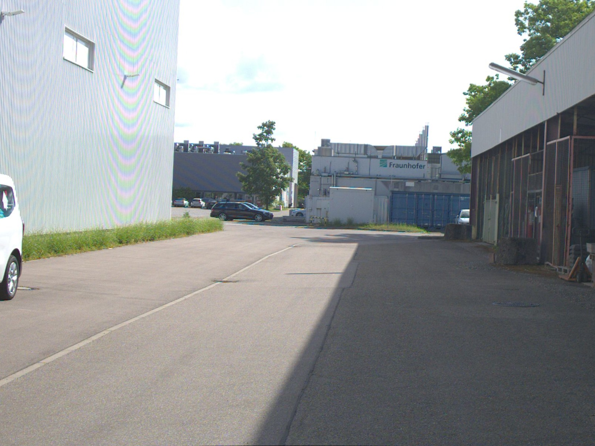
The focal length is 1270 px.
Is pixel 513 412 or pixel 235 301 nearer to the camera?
pixel 513 412

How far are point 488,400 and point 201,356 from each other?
143 inches

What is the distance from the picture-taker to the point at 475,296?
70.5 ft

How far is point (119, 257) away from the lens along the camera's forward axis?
30.6m

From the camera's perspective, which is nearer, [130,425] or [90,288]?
[130,425]

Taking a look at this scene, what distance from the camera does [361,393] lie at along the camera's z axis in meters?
10.4

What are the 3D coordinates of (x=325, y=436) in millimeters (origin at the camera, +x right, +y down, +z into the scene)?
(187, 1415, 8500)

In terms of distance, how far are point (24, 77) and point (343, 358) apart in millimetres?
23474

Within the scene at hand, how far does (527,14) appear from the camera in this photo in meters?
71.2

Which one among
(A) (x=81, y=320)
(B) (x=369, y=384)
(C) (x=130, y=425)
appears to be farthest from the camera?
(A) (x=81, y=320)

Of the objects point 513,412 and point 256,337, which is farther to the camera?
point 256,337

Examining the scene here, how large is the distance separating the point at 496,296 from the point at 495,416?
12428mm

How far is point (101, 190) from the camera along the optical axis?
43.9 metres

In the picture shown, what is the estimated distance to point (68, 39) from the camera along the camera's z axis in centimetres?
3868

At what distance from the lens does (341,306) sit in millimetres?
18950

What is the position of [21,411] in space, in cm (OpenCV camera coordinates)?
(-204, 138, 941)

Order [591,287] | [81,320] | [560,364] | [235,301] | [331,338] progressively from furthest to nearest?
[591,287] → [235,301] → [81,320] → [331,338] → [560,364]

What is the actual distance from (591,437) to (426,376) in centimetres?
299

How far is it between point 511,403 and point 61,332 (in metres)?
6.31

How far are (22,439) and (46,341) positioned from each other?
17.4ft

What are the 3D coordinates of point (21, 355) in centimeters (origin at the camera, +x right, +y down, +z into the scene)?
(-271, 129, 1247)

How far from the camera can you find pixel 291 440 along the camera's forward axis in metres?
8.35

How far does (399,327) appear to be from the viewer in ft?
52.1
